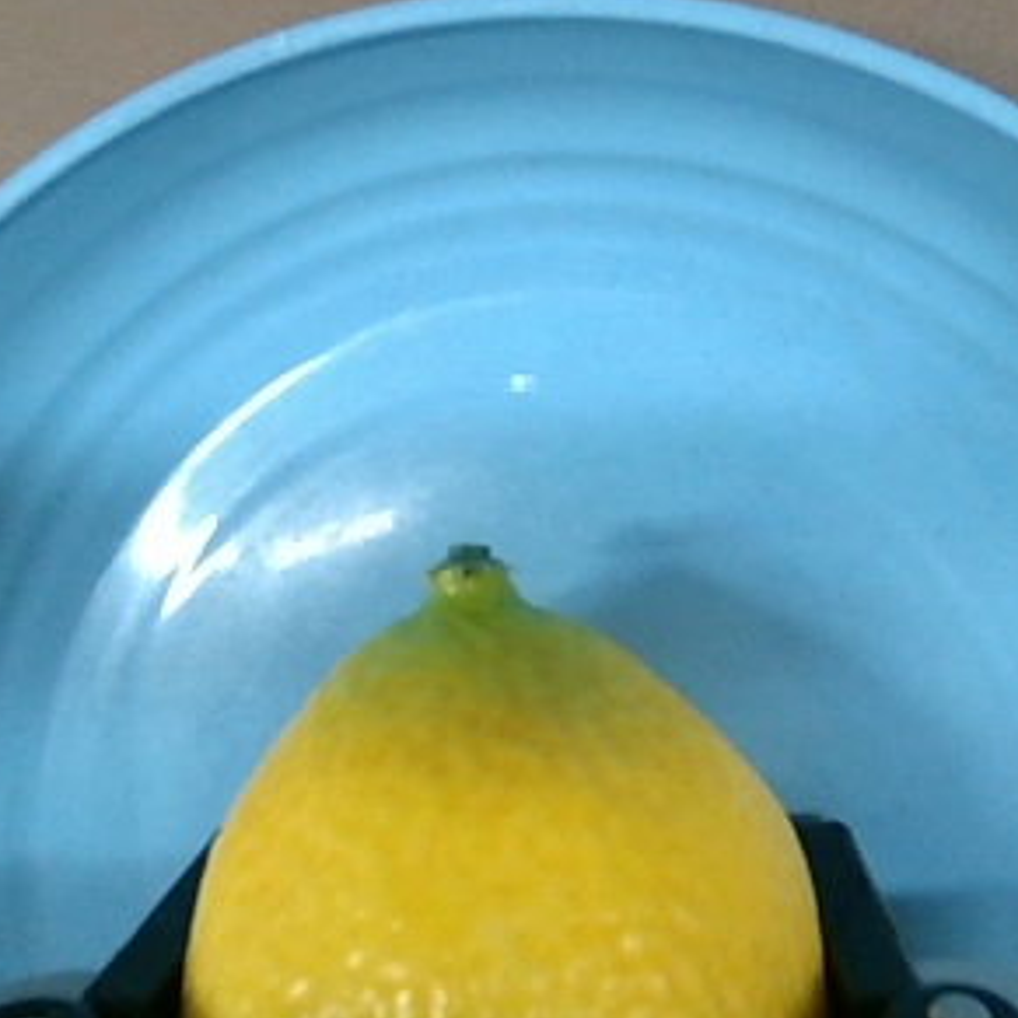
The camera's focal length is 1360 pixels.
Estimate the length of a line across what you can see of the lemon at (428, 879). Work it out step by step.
Real size ≈ 5.4 cm
Edges: (204, 879), (809, 879)
Apparent size = 809 - 204 = 605 px
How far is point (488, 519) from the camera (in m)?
0.159
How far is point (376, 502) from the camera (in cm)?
16.1
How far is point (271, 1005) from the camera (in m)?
0.106
